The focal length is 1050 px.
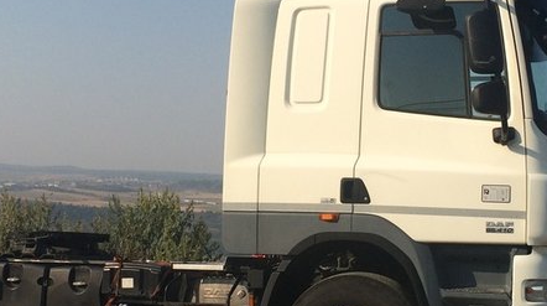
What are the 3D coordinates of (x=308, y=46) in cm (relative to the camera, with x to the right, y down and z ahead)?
(27, -81, 805)

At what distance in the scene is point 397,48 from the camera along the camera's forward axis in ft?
25.5

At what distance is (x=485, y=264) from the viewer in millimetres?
7478

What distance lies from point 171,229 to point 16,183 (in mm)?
11212

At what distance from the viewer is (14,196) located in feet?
61.3

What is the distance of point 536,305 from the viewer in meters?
7.26

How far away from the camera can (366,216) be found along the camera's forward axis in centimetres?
766

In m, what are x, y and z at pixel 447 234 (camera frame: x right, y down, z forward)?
(1.24, 0.58, 7.48)

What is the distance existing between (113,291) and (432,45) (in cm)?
343

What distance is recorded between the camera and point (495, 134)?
7.37 metres

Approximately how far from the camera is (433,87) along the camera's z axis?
7668 mm

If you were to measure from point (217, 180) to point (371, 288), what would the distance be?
1543 mm

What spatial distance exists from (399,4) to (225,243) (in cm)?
224

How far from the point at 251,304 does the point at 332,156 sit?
1.35 meters

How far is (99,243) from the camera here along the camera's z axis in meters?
10.4

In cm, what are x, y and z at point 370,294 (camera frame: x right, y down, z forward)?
(71, 102, 761)

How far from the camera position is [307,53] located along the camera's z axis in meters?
8.05

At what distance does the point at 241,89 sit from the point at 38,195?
12.1 metres
